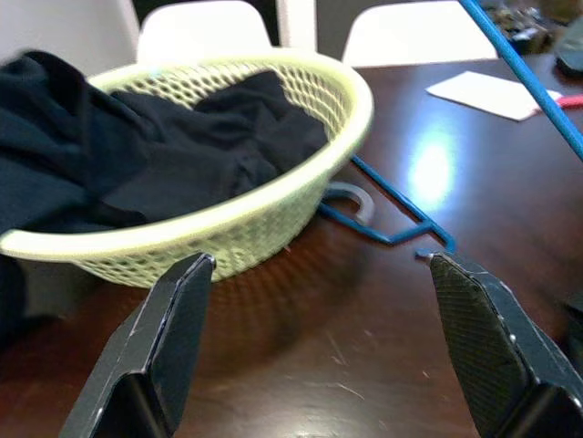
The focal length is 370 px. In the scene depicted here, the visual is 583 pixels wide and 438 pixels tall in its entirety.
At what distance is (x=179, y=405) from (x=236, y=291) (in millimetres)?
181

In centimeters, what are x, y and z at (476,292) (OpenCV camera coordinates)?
(4.1, 1.7, 8.3)

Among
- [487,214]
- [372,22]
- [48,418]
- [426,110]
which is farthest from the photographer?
[372,22]

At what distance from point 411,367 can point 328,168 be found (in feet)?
0.390

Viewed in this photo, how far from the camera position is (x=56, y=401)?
0.204 metres

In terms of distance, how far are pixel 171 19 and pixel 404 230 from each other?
72.5 centimetres

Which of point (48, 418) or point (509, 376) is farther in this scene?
point (48, 418)

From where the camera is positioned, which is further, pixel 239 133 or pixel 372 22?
pixel 372 22

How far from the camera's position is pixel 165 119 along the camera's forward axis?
14.35 inches

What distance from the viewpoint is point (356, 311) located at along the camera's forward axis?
237 millimetres

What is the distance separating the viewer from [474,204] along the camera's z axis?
312mm

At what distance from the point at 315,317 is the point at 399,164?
0.202 meters

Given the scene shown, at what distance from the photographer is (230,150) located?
0.358 meters

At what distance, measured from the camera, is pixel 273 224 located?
22.4 cm

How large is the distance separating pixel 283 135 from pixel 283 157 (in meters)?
0.025

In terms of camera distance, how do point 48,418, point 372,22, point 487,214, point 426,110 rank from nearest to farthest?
point 48,418
point 487,214
point 426,110
point 372,22

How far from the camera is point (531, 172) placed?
1.127 ft

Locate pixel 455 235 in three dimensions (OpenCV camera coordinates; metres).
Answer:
(0.123, 0.014, 0.285)

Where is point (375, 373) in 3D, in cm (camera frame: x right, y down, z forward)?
(4.5, 8.6, 20.4)

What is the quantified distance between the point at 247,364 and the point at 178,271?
0.460ft

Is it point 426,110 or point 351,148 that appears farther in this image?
point 426,110

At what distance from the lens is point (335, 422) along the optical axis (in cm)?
18.7

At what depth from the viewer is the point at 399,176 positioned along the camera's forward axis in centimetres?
35.6
